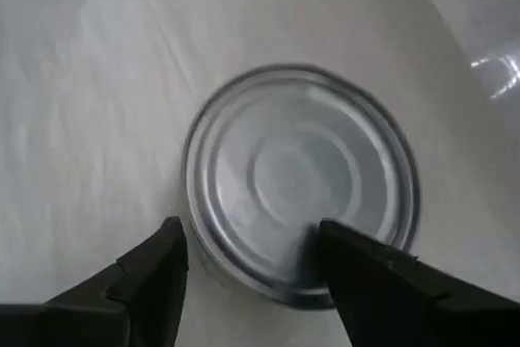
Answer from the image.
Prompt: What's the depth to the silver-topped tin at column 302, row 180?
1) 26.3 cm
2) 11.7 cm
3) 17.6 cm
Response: 2

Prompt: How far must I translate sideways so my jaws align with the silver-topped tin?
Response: right 1.6 cm

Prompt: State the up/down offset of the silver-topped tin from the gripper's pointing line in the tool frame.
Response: up 1.3 cm

